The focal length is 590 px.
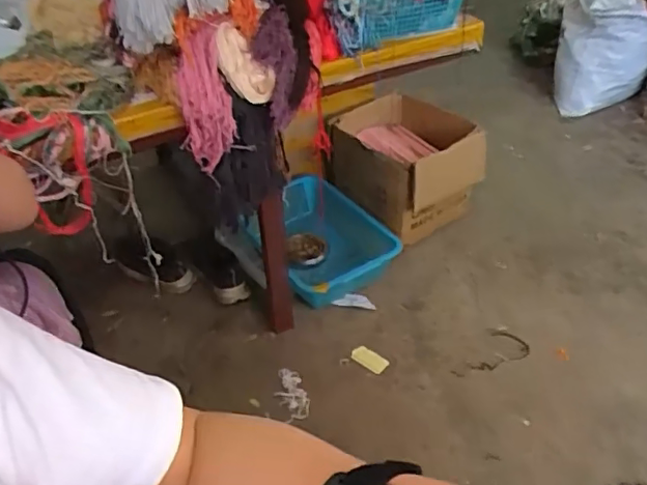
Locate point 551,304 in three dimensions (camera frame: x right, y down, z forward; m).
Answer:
(0.586, 0.159, 1.521)

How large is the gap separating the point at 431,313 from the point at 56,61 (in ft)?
3.323

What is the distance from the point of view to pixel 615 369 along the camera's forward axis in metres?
1.421

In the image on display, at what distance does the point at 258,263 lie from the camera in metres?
1.560

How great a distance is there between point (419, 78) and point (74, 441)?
263.5cm

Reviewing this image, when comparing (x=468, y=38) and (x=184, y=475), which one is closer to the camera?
(x=184, y=475)

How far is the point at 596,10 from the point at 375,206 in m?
1.112

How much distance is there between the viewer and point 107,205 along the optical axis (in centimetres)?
170.5

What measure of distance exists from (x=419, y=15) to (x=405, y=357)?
2.463 ft

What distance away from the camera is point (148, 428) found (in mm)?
298

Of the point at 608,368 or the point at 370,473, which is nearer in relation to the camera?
the point at 370,473

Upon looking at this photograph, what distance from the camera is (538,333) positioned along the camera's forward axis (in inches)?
59.96

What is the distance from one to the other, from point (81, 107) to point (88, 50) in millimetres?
156

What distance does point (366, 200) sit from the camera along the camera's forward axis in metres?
1.681

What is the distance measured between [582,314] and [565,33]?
126.8cm

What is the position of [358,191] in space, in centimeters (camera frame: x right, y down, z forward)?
(10.0, -14.7, 169.5)

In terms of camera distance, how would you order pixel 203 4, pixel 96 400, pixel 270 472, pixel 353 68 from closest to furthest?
pixel 96 400 < pixel 270 472 < pixel 203 4 < pixel 353 68

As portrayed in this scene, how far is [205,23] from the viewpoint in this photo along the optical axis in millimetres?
951

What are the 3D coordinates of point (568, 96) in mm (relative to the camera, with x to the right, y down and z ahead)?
(916, -544, 2206)

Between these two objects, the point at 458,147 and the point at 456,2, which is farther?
the point at 458,147

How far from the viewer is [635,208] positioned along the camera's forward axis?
1.750 meters

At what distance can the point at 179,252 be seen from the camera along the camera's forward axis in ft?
5.549

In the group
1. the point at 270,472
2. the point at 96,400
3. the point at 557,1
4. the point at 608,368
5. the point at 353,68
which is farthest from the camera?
the point at 557,1
